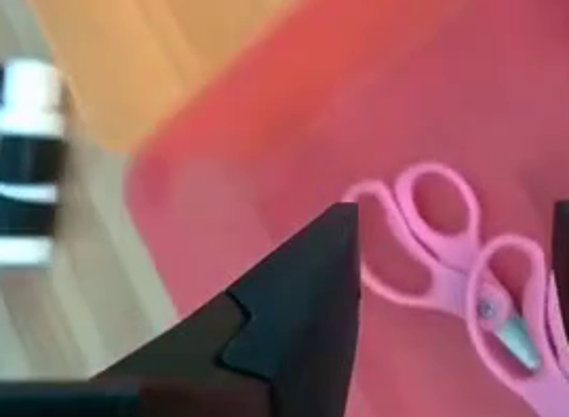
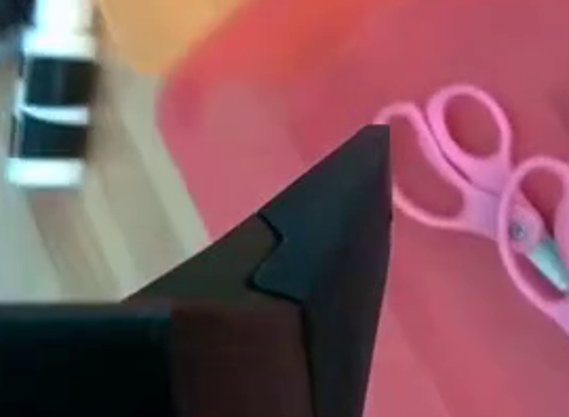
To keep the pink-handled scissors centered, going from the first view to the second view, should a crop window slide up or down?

Up

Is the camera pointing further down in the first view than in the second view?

No

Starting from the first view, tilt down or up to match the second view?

Down

